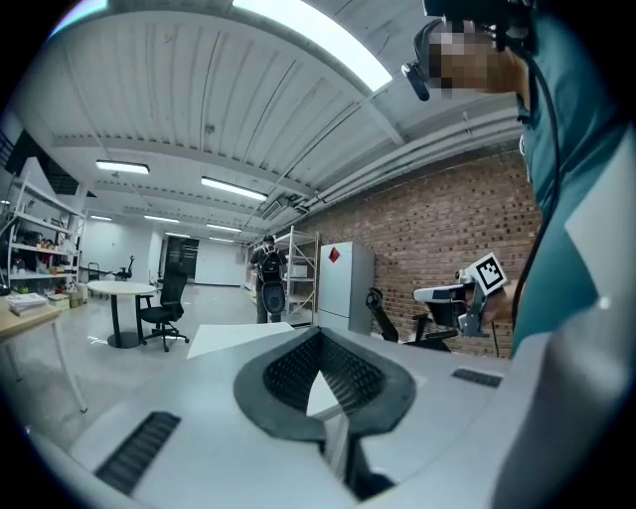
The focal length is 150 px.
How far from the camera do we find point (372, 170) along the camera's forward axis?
1.823 metres

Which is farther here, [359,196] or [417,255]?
[359,196]

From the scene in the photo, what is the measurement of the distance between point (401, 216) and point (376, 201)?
0.499 m

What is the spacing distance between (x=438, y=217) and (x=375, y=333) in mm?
1651

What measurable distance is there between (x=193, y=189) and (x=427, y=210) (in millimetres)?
4558

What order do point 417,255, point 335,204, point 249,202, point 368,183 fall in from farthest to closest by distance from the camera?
point 249,202 → point 335,204 → point 368,183 → point 417,255

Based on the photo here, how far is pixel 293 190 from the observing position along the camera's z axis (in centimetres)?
269.4

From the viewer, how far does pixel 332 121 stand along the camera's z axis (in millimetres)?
1430

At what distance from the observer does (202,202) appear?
10.610ft

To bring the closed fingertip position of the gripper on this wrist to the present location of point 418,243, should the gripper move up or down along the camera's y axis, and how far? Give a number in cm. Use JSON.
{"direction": "up", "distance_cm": 19.1}

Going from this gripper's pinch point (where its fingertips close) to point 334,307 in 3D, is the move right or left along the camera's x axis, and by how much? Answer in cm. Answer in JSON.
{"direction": "right", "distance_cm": 19.5}

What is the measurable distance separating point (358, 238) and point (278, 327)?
1788 mm

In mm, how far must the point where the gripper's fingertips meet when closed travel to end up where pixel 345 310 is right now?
1581

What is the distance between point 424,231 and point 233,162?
2.916 meters

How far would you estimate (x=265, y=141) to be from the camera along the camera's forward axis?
1.754 m

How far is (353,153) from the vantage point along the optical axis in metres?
1.945

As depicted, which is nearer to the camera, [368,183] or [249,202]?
[368,183]

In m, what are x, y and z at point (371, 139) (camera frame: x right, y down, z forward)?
(0.715, -1.522, 1.639)

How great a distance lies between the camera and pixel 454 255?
1.233m

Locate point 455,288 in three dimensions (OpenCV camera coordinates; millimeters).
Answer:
(265, 65, 224)

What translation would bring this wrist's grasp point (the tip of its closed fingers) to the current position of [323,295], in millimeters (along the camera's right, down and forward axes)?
(74, 462, 1741)

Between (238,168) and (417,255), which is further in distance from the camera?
(238,168)

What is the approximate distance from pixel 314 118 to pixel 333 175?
46.26 inches

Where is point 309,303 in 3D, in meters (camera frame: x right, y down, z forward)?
(-0.154, 1.027, 3.067)

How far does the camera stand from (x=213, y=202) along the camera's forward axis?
340.4 cm

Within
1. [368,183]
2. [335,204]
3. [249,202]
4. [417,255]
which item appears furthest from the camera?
[249,202]

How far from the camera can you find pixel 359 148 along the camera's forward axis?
5.999ft
